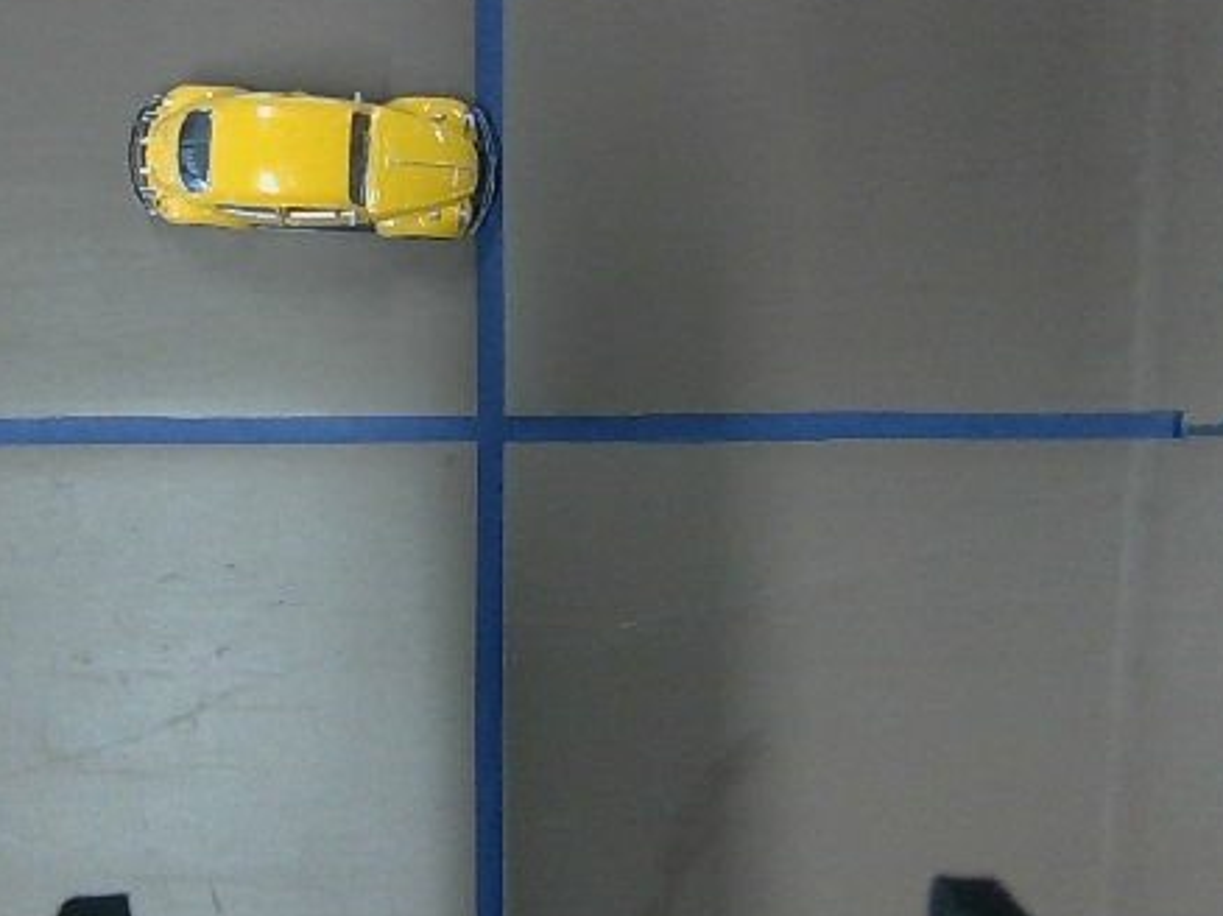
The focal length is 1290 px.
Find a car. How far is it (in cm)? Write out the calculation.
Position in the image: (235, 157)
Opposite edges: (129, 153), (494, 170)
Size in pixels = sqrt((494 - 129)**2 + (170 - 153)**2) = 365 px
Real size ~ 13.0 cm
Distance from the camera = focal length * real size / size in pixels = 1290 * 13.0 / 365 = 45.9 cm
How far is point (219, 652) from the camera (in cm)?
48.7
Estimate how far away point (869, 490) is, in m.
0.482
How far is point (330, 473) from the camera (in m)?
0.481
